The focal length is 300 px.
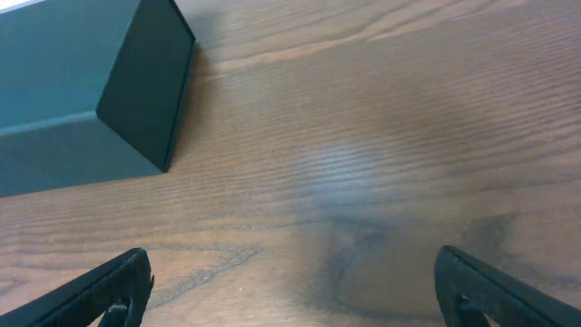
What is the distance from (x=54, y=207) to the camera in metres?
0.259

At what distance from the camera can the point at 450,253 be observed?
0.086m

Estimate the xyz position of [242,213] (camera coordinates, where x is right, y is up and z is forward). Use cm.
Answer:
(-3.2, -3.7, 21.3)

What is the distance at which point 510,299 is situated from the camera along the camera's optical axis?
6.3 centimetres

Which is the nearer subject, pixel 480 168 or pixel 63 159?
pixel 480 168

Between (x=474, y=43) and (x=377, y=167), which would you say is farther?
(x=474, y=43)

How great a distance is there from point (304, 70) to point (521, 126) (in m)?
0.172

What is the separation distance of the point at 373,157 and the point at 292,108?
8.2cm

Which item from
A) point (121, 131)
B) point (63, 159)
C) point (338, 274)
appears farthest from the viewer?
point (63, 159)

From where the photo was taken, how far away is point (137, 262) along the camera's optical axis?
0.295 ft

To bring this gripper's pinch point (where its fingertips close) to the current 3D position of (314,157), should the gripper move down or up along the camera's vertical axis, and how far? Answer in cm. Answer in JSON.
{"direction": "up", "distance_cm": 3.8}

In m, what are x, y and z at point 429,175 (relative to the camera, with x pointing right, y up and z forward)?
(0.094, -0.009, 0.195)

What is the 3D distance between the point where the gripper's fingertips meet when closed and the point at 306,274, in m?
0.094

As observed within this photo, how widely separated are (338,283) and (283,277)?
1.33 inches

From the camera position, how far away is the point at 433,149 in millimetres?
204

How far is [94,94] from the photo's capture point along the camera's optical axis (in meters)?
0.192

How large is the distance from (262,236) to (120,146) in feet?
0.402

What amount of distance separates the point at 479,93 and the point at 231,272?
8.66 inches

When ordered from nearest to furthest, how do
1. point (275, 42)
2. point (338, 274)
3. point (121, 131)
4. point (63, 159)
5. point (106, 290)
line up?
point (106, 290) < point (338, 274) < point (121, 131) < point (63, 159) < point (275, 42)

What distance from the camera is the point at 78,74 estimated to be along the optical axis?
0.208m

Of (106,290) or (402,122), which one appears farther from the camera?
(402,122)

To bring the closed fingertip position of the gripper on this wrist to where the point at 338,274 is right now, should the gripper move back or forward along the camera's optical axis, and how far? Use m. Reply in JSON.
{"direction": "forward", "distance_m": 0.082}

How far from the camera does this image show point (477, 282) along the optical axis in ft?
0.236

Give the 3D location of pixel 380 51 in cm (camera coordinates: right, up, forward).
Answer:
(8.3, 9.9, 26.3)

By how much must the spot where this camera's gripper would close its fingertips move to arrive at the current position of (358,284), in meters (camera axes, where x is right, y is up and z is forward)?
(0.041, -0.037, 0.077)

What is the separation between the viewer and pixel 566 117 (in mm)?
193

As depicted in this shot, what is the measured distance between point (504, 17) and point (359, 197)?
20.8 cm
